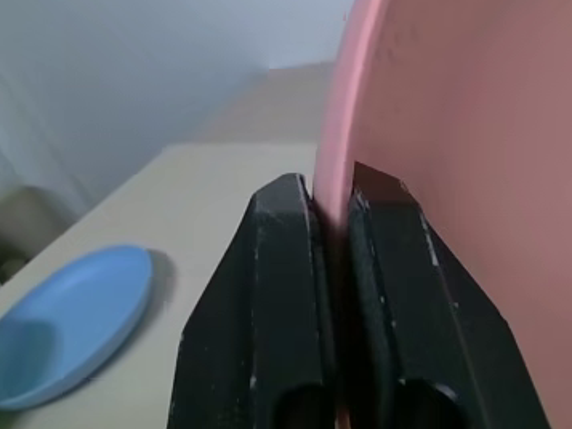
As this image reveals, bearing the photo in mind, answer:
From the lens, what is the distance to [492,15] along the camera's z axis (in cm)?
12.6

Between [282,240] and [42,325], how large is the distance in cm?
60.4

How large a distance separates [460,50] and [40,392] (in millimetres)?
476

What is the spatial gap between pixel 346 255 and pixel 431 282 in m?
0.01

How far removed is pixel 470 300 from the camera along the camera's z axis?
6.9cm

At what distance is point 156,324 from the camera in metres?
0.54

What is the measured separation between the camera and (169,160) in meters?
0.87

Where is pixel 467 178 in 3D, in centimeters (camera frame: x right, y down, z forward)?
(3.5, -0.7, 12.3)

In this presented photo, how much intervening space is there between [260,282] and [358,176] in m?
0.02

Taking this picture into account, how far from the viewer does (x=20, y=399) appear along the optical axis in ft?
1.65

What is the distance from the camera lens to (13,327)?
616mm

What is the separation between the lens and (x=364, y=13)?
81 mm

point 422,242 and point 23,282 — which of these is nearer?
point 422,242

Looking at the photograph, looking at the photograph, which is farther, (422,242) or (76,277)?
(76,277)

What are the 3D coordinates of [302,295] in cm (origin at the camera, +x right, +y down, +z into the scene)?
(0.2, 0.8, 6.8)

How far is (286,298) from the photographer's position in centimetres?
6.8

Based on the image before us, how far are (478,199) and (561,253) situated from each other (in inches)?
1.23

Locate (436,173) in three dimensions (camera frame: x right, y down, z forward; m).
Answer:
(0.028, -0.008, 0.117)

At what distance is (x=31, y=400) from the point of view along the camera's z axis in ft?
1.66

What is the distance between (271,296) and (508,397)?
0.03m
